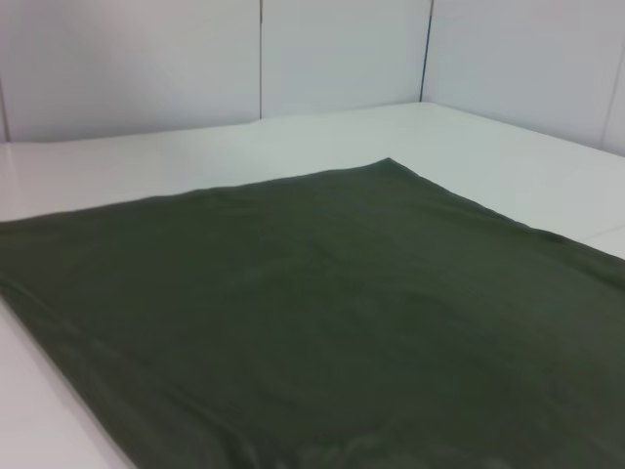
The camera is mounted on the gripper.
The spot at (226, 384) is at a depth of 0.375m.
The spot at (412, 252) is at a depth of 0.565m.
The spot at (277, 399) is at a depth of 0.365m.
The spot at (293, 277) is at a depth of 0.509m.
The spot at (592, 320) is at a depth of 0.464m.
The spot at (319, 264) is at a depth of 0.533m.
